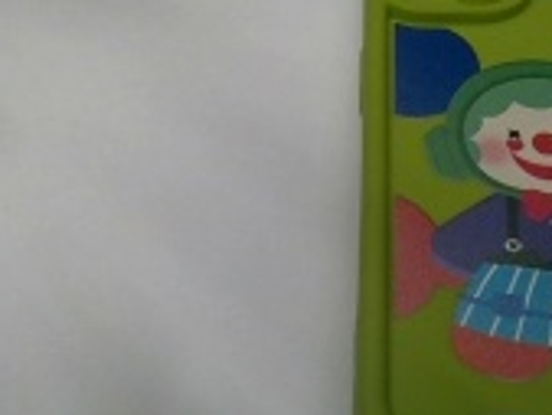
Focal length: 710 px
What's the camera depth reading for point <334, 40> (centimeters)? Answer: About 18.9 cm.
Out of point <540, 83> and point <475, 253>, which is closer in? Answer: Point <475, 253>.
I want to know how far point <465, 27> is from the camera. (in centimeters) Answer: About 17.4 cm.
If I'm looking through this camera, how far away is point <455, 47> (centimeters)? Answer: About 17.0 cm.
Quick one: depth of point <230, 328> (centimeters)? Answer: About 14.6 cm.
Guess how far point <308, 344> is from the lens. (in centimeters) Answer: About 14.2 cm.
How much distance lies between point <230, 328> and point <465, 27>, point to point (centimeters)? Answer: About 9.2 cm.
